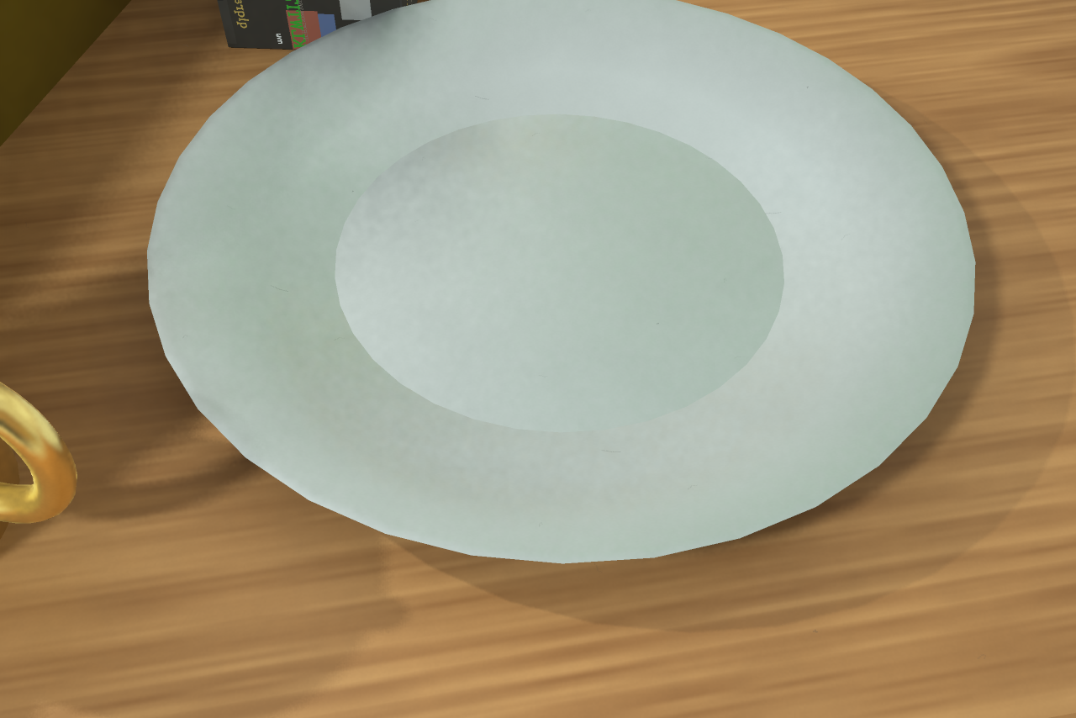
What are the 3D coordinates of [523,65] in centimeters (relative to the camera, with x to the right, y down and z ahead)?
(-0.6, -11.6, 43.3)

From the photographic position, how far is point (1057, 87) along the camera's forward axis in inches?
17.55

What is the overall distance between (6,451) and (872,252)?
0.274 meters

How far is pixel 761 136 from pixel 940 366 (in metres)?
0.128

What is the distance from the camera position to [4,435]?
252mm

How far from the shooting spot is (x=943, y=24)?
47.4cm

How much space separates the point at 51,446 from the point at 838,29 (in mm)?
361

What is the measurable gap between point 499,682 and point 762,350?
0.443 feet

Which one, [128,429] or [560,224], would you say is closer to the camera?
[128,429]

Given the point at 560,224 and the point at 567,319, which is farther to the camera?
the point at 560,224

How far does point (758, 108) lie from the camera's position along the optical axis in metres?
0.414

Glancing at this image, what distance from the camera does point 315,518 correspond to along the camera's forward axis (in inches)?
12.27

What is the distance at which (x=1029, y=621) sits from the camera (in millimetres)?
293

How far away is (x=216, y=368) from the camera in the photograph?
319mm

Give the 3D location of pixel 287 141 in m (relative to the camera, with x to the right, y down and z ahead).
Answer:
(-0.090, -0.078, 0.396)

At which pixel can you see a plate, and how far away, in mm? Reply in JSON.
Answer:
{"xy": [561, 276], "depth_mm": 369}

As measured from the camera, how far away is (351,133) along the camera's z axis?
40.7cm

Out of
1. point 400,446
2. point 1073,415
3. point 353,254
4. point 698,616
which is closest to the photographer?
point 698,616
